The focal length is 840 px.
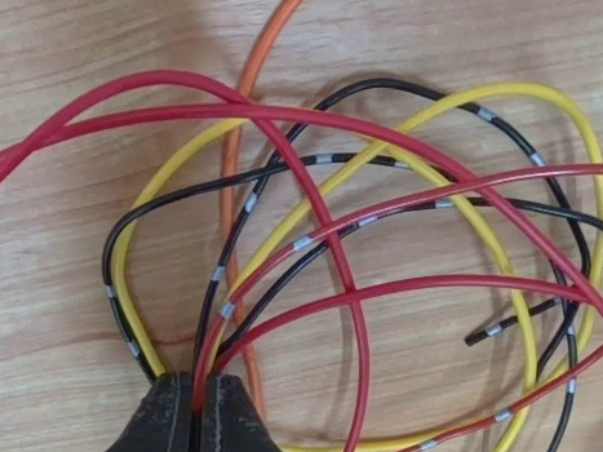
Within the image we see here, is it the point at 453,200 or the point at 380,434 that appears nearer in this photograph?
the point at 453,200

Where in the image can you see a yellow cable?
[513,88]

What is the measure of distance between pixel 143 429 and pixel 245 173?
4.5 centimetres

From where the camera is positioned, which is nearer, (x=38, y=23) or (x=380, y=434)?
(x=38, y=23)

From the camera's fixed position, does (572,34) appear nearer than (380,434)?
Yes

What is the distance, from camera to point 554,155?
14.7 cm

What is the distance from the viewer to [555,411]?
0.172 meters

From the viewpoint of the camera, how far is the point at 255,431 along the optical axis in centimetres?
11.1

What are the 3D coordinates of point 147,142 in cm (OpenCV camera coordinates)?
(-2.4, -1.3, 13.0)

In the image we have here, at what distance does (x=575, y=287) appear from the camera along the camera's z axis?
0.153 meters

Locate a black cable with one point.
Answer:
[106, 260]

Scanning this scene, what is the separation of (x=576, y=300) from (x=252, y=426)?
6.9 centimetres

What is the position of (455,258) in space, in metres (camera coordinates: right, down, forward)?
(0.027, 0.006, 0.152)

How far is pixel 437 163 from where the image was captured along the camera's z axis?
138 millimetres

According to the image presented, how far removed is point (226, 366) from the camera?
14.8cm

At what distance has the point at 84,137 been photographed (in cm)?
12.8

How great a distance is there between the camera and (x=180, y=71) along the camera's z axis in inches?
4.92

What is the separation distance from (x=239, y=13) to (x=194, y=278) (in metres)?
0.044
